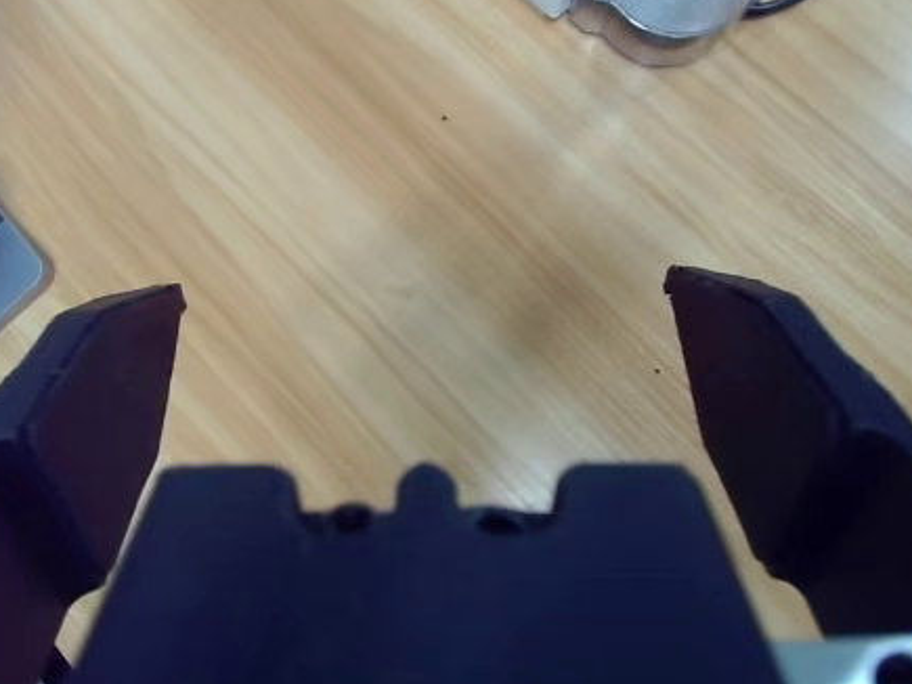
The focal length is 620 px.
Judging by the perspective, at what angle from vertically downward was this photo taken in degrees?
7

